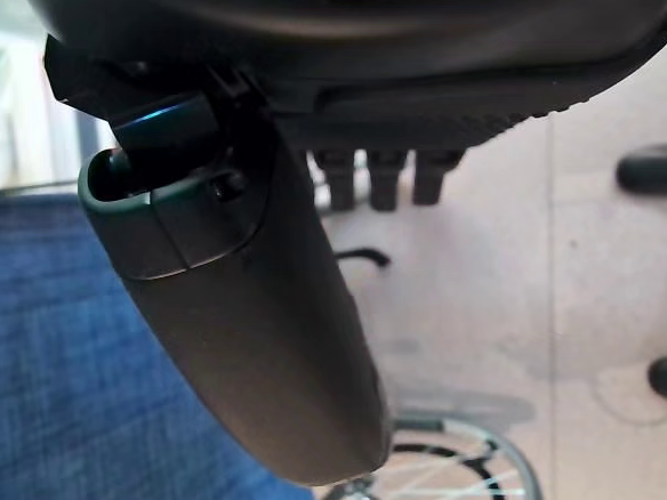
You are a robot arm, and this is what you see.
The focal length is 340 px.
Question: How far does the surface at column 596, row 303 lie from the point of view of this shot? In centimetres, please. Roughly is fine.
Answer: 51

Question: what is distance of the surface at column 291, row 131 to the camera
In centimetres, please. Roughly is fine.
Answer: 7

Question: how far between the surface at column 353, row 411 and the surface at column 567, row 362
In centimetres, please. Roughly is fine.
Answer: 60

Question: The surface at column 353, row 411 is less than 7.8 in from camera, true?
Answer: yes

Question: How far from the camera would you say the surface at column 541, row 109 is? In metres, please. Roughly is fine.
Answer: 0.06

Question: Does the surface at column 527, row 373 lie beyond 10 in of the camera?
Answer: yes

